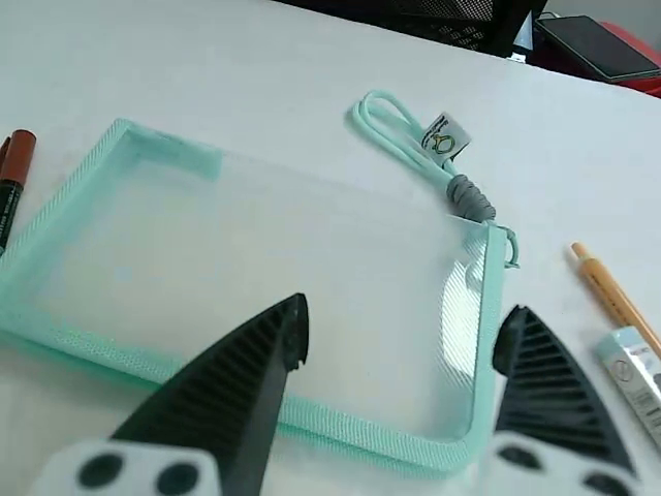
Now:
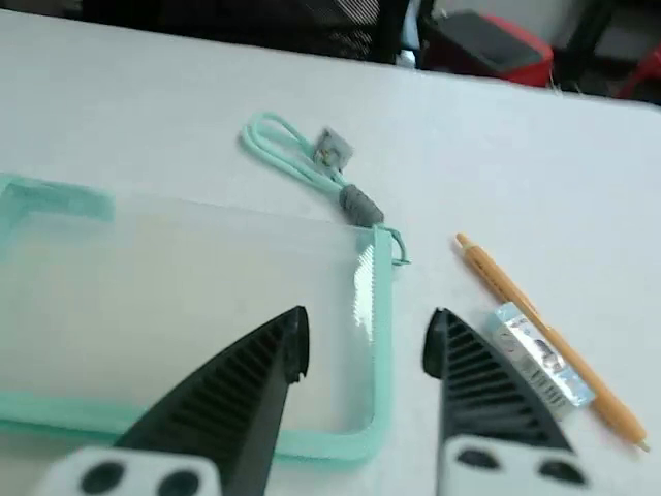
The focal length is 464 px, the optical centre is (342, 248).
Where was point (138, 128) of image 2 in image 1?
[251, 93]
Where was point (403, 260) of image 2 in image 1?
[513, 263]
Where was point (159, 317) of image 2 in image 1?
[255, 283]
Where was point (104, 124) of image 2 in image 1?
[219, 85]
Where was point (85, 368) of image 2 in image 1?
[180, 322]
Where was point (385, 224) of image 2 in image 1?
[496, 222]
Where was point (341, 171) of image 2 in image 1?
[452, 159]
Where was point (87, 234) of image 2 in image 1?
[193, 189]
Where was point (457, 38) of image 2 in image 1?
[565, 45]
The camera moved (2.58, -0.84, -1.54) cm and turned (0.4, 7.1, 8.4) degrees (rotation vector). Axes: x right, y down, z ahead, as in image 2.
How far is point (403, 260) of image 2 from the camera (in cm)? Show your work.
Same point in image 1: (513, 263)
Lens distortion: small
With the camera's turn undone = (513, 263) rotated by (-0.4, -7.1, -8.4) degrees = (451, 246)
Parallax in x = 451 - 403 = 48 px
Pixels from centre = 451 - 342 = 109 px
Depth = (focal length × move right - pixels from centre × move ahead) / parallax = (464 × 2.58 - 109 × (-1.54)) / 48 = (1197.12 - (-167.86)) / 48 = 1364.98 / 48 = 28.4 cm
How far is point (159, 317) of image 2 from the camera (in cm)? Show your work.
Same point in image 1: (255, 283)
Lens distortion: small
With the camera's turn undone = (255, 283) rotated by (-0.4, -7.1, -8.4) degrees = (200, 304)
Parallax in x = 200 - 159 = 41 px
Pixels from centre = 200 - 342 = -142 px
Depth = (focal length × move right - pixels from centre × move ahead) / parallax = (464 × 2.58 - (-142) × (-1.54)) / 41 = (1197.12 - 218.68) / 41 = 978.44 / 41 = 23.9 cm
